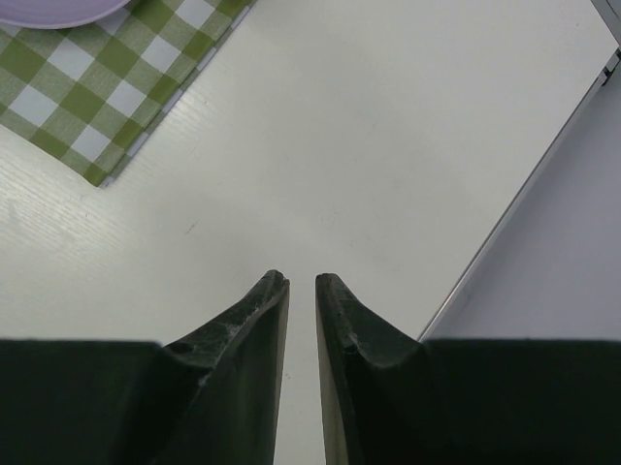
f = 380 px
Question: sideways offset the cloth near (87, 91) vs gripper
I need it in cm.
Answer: 18.0 cm to the left.

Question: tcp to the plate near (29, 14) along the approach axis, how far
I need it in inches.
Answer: ~8.7 in.

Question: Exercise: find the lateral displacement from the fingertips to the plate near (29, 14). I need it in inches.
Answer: 8.1 in to the left.

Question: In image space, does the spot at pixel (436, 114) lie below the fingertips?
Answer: No.

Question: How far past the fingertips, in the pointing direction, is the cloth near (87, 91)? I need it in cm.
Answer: ~20.5 cm.

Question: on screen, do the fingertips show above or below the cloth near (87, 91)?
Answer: Below.

